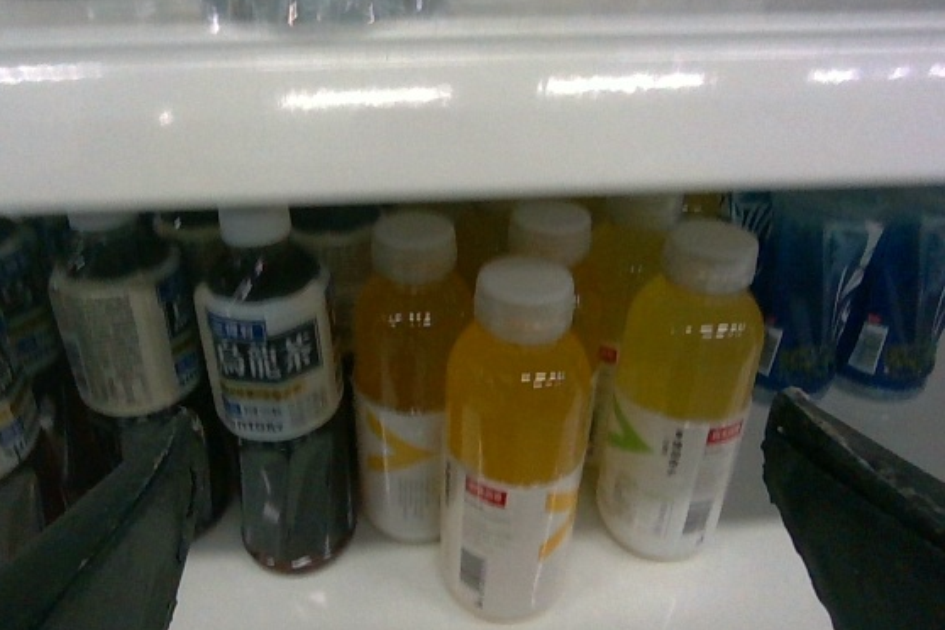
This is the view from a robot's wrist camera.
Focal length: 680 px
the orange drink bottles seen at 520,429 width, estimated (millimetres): 64
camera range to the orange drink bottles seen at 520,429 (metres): 0.285
